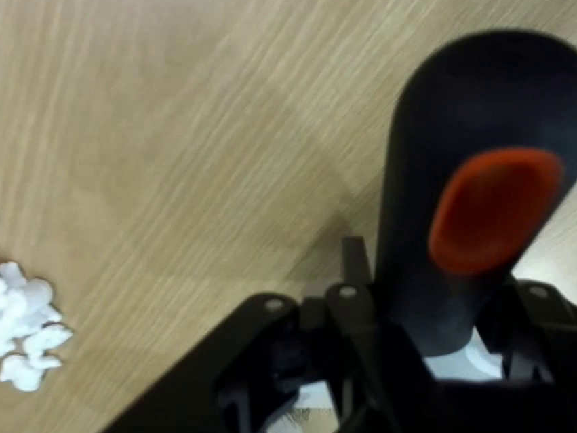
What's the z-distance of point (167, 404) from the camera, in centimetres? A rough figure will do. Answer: ~9 cm.
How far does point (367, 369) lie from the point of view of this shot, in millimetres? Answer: ~91 mm.
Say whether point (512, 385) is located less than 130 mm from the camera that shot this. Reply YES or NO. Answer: YES.
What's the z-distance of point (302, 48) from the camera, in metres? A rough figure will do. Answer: ~0.25 m.
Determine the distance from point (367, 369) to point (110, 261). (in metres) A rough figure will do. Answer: ~0.29 m.
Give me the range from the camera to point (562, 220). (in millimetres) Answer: ~303 mm.
